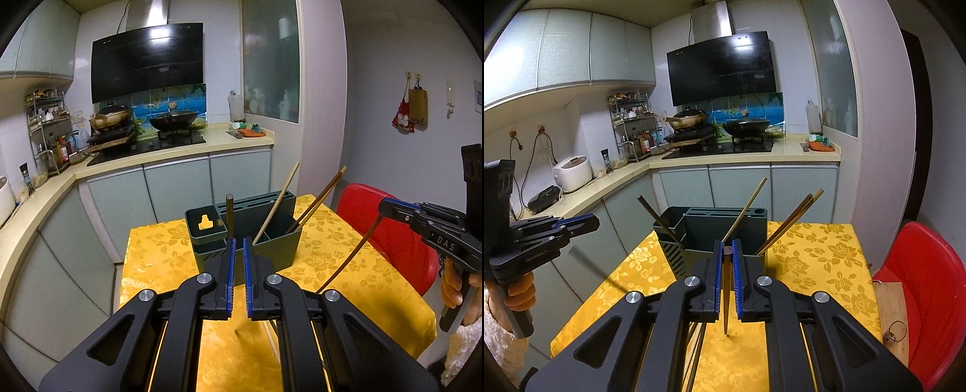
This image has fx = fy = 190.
For this image, determine the depth of the dark green utensil holder at [725, 226]. (Unit: millimetres) No need to be exact.
Answer: Around 340 millimetres.
What depth would a depth sensor at the camera report for the spot at [640, 110] in millimetres? No need to be exact.
Answer: Around 1373 millimetres.
For my depth test, please say which of the spot at [798, 254] and the spot at [785, 74] is the farther object.
Answer: The spot at [785, 74].
Estimate the distance that separates the dark green utensil holder at [725, 226] and the spot at [835, 291]. (Unit: millimetres) No need to be exact.
Answer: Around 276 millimetres.
Given the spot at [835, 291] and the spot at [735, 355], return the one closer to the camera.
Answer: The spot at [735, 355].
whats closer to the camera the spot at [694, 43] or the spot at [854, 283]
Answer: The spot at [854, 283].
